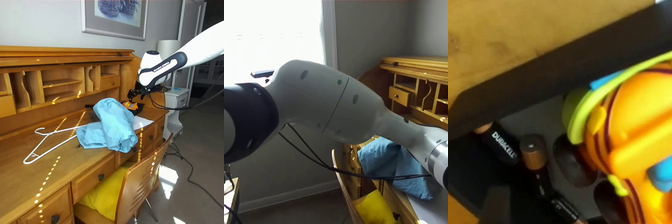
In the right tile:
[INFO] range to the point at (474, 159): 25 cm
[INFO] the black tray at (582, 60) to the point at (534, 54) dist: 5 cm
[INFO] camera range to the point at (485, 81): 24 cm
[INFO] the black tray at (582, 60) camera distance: 18 cm
